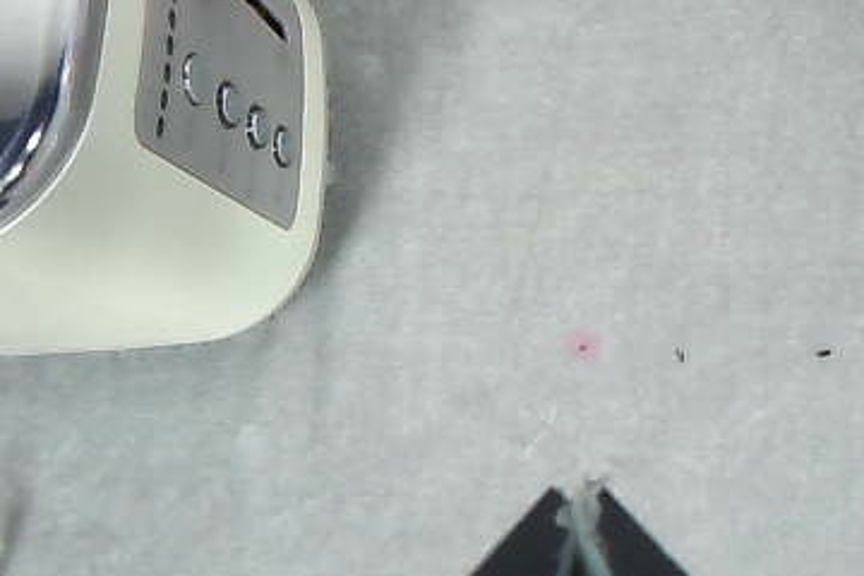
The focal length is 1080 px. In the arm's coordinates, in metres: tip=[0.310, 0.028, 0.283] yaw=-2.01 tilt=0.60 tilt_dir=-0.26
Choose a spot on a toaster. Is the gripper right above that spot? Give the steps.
Toaster: pixel (66, 75)
Going straight down, the gripper lands at: (676, 530)
Offset right in the image ≈ -0.134 m
Offset up in the image ≈ 0.101 m
Image right, in the arm's axes = (cos(yaw), sin(yaw)) = (cos(-2.01), sin(-2.01)) = (-0.425, -0.905)
Image up, in the arm's axes = (-sin(yaw), cos(yaw)) = (0.905, -0.425)
Move = offset right * image right + offset up * image up = -0.134 * (-0.425, -0.905) + 0.101 * (0.905, -0.425) = (0.148, 0.078) m
Goal = tip + move = (0.310, 0.028) + (0.148, 0.078) = (0.458, 0.106) m
Distance to move = sqrt(0.148^2 + 0.078^2) = 0.167 m
Lined up (within 0.02 m)? 0.167 >= 0.02, so no
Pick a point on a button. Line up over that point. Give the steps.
Button: pixel (226, 87)
Going straight down, the gripper lands at: (676, 530)
Offset right in the image ≈ -0.127 m
Offset up in the image ≈ 0.127 m
Image right, in the arm's axes = (cos(yaw), sin(yaw)) = (cos(-2.01), sin(-2.01)) = (-0.425, -0.905)
Image up, in the arm's axes = (-sin(yaw), cos(yaw)) = (0.905, -0.425)
Move = offset right * image right + offset up * image up = -0.127 * (-0.425, -0.905) + 0.127 * (0.905, -0.425) = (0.169, 0.061) m
Goal = tip + move = (0.310, 0.028) + (0.169, 0.061) = (0.479, 0.089) m
Distance to move = sqrt(0.169^2 + 0.061^2) = 0.180 m
Lined up to begin with (within 0.02 m)? 0.180 >= 0.02, so no
